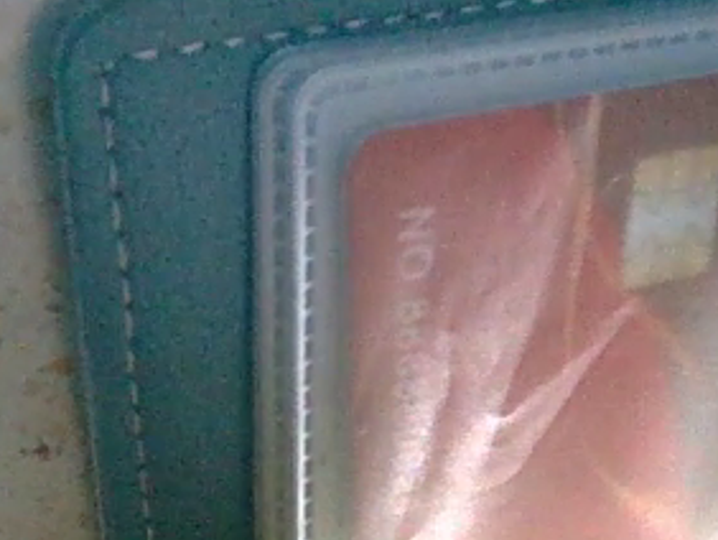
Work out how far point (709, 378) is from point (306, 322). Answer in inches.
1.7 inches
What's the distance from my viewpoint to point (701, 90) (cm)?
8.5 centimeters
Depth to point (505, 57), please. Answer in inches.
3.0 inches
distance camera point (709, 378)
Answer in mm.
98 millimeters
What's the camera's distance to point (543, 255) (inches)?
3.2 inches
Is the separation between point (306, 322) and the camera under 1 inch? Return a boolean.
false
